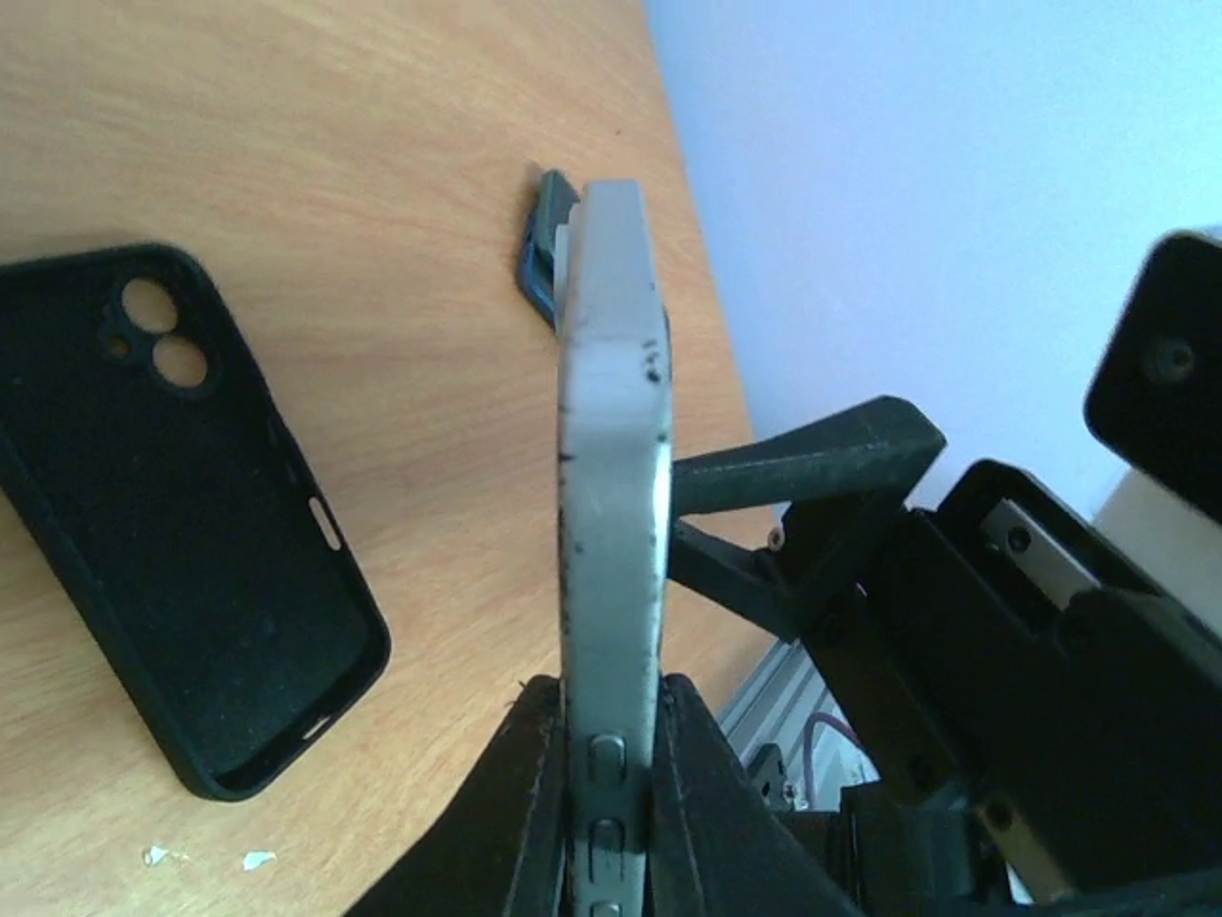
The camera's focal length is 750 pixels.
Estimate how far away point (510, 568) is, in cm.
33.9
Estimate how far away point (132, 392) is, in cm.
20.7
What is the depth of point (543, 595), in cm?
35.6
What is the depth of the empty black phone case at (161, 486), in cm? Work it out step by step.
True span: about 15.2 cm
Opposite edges: (39, 260), (304, 749)
Span in pixels = sqrt((304 - 39)^2 + (749 - 260)^2) = 556 px
Distance = focal length * true span / span in pixels = 750 * 15.2 / 556 = 20.5 cm
